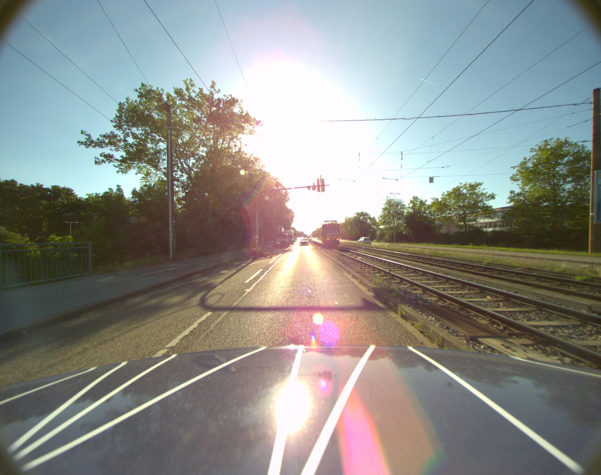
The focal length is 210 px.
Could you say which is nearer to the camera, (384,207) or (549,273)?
(549,273)

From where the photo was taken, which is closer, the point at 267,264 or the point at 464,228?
the point at 267,264

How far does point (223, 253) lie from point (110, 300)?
1588 cm

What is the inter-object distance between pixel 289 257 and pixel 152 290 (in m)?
11.2

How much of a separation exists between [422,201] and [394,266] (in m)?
45.4

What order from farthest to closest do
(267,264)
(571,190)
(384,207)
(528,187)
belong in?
(384,207) → (528,187) → (571,190) → (267,264)

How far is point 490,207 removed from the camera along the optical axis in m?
35.8

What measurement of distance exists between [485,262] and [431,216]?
4296cm

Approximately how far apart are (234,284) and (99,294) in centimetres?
385

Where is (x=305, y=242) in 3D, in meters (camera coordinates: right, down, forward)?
(0.83, 0.62, 42.09)

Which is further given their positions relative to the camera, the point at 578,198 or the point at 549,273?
the point at 578,198

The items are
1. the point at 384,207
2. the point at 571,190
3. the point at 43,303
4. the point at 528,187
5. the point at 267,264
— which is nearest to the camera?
the point at 43,303

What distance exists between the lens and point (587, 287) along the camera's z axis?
19.4ft

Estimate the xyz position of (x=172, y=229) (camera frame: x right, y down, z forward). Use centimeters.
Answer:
(-935, -71, 1531)

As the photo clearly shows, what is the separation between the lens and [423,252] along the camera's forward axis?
54.9ft

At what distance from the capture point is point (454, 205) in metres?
39.6

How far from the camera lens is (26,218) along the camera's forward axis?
42123mm

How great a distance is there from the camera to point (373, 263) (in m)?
12.8

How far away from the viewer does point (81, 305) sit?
5.34 metres

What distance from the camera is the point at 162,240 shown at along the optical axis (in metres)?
15.5

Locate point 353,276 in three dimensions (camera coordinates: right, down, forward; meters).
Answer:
(1.94, 1.35, 7.89)

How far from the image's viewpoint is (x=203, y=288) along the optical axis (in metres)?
7.41

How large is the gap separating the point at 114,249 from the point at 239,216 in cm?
2050
